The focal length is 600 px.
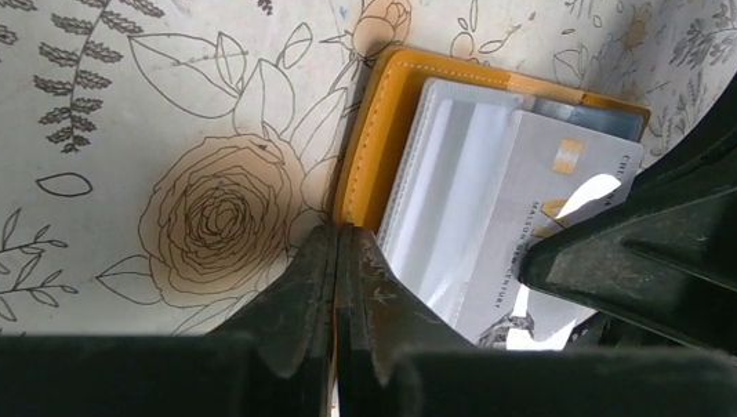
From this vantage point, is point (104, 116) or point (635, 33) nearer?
point (104, 116)

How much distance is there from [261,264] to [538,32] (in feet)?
0.37

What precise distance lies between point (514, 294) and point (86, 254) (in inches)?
5.62

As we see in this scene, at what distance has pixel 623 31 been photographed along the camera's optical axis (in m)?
0.22

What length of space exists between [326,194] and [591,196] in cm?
10.2

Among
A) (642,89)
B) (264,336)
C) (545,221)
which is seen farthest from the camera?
(642,89)

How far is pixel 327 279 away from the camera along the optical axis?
0.344ft

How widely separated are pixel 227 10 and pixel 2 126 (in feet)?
0.14

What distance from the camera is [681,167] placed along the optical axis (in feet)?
0.67

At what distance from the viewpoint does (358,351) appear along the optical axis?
7.4 cm

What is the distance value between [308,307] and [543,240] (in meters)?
0.13

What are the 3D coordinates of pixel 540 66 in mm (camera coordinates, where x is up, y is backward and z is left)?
(46, -192, -56)

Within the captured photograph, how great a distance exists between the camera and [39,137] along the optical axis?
9.5 centimetres

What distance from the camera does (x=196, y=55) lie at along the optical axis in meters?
0.11

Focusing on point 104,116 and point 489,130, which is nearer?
point 104,116

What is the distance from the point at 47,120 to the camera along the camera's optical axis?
0.311ft

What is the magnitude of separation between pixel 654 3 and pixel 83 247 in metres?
0.23

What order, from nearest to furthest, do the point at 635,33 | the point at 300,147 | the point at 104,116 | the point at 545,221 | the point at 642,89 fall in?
the point at 104,116 → the point at 300,147 → the point at 545,221 → the point at 635,33 → the point at 642,89

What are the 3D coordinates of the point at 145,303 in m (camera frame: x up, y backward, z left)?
(-0.019, -0.123, 0.046)

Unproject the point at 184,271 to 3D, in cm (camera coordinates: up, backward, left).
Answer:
(-1.3, -12.7, 3.9)

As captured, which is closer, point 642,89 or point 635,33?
point 635,33

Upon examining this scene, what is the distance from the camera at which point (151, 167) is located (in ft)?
0.36

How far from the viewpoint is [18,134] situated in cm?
9.3
